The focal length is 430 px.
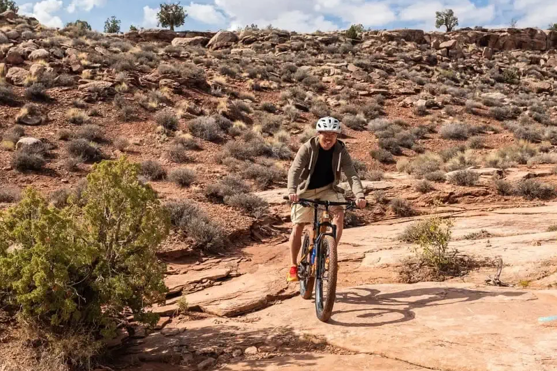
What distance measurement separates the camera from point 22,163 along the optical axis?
12.2 metres

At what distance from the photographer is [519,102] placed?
28.2 meters

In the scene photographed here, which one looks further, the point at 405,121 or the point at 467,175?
the point at 405,121

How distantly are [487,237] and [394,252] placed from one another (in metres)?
1.89

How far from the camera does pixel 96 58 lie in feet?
71.5

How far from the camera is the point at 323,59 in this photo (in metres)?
33.5

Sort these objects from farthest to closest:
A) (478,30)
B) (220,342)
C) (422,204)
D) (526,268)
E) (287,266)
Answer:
(478,30)
(422,204)
(287,266)
(526,268)
(220,342)

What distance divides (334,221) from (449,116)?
21.5m

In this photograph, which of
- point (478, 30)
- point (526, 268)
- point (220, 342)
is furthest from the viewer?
point (478, 30)

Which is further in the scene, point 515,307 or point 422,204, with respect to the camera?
point 422,204

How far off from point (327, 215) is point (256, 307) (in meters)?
1.63

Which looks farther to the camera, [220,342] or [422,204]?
[422,204]

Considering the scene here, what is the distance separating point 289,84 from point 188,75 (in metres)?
7.08

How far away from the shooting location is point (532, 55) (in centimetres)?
4101

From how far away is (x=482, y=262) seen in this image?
264 inches

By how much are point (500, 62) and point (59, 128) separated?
37555mm

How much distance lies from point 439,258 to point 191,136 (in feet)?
38.1

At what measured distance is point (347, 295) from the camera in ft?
18.7

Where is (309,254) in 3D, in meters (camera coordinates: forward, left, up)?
(5.34, -0.38, -0.86)

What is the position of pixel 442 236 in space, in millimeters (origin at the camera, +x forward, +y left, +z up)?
(6738, -2518, -782)

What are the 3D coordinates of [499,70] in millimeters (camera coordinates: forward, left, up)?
(36939, -18416, 9621)

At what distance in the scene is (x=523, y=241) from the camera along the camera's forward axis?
24.4 ft

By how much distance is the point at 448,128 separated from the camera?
2137 cm
